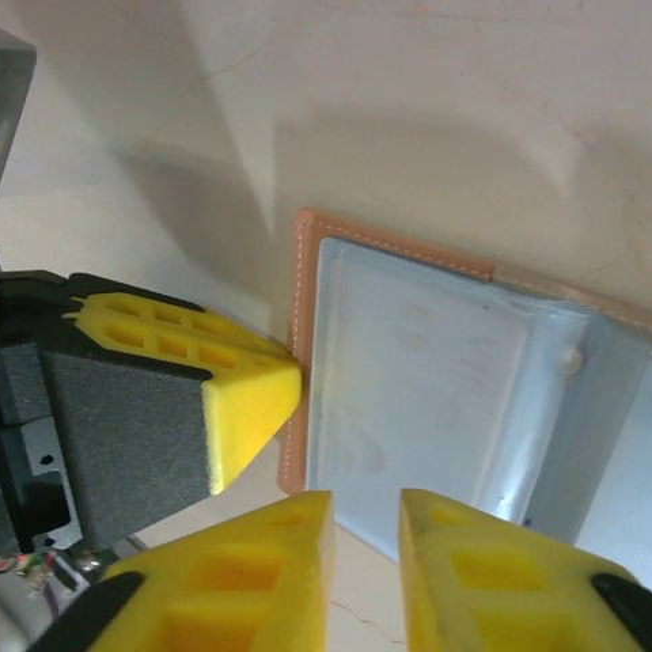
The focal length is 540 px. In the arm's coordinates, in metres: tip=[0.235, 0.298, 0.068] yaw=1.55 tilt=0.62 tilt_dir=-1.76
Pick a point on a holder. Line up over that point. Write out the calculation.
Holder: pixel (472, 394)
Going straight down, the gripper lands at: (474, 411)
Error right in the picture ≈ -0.001 m
Error up in the picture ≈ 0.004 m
Picture right, in the arm's axes = (cos(yaw), sin(yaw)) = (cos(1.55), sin(1.55)) = (0.021, 1.000)
Picture up, in the arm's axes = (-sin(yaw), cos(yaw)) = (-1.000, 0.021)
Move = error right × picture right + error up × picture up = -0.001 × (0.021, 1.000) + 0.004 × (-1.000, 0.021) = (-0.004, -0.001) m
New position = tip + move = (0.235, 0.298) + (-0.004, -0.001) = (0.231, 0.297) m
Distance to move = √((-0.004)² + (-0.001)²) = 0.004 m
Lined up to begin with (within 0.02 m)? 0.004 < 0.02, so yes
